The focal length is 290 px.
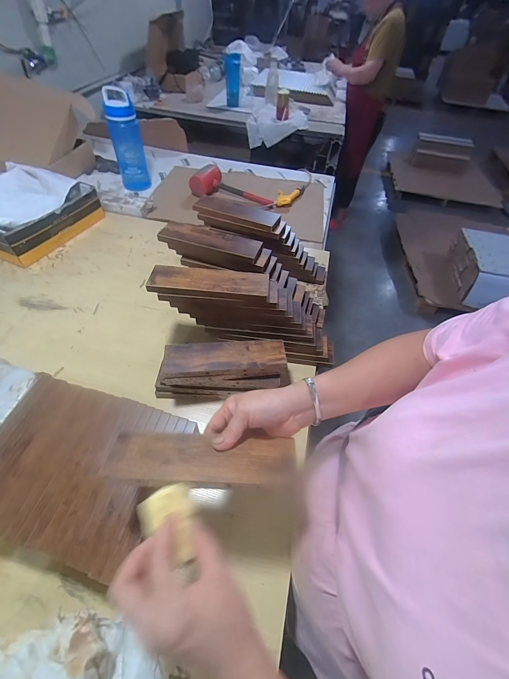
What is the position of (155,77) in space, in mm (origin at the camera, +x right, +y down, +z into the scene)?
(-672, -1778, 1966)

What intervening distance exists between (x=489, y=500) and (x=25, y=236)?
0.99 meters

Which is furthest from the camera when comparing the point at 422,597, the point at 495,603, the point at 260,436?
the point at 260,436

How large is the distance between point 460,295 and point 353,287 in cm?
71.6

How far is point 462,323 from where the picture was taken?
12.56 inches

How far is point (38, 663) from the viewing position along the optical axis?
290 millimetres

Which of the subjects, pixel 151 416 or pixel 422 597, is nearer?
pixel 422 597

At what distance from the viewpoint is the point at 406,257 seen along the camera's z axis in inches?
96.33

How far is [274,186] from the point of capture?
1.28m

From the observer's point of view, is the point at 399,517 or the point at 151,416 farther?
the point at 151,416

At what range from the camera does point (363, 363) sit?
369 mm

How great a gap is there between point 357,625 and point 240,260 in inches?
21.37

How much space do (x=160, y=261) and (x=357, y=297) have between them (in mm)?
1589

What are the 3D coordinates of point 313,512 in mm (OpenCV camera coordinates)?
(75, 219, 367)

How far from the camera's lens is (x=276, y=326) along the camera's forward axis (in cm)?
56.3

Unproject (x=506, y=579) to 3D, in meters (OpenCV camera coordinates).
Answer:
(0.147, 0.140, 0.169)

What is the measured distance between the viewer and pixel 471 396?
231 mm

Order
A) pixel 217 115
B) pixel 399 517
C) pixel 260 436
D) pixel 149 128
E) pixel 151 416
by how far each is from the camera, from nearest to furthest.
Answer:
pixel 399 517
pixel 260 436
pixel 151 416
pixel 149 128
pixel 217 115

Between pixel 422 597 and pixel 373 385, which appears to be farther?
pixel 373 385

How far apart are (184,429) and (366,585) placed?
12.21 inches

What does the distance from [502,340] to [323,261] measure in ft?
2.16

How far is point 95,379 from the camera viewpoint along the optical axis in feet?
1.89

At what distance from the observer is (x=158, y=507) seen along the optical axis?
28.5 cm
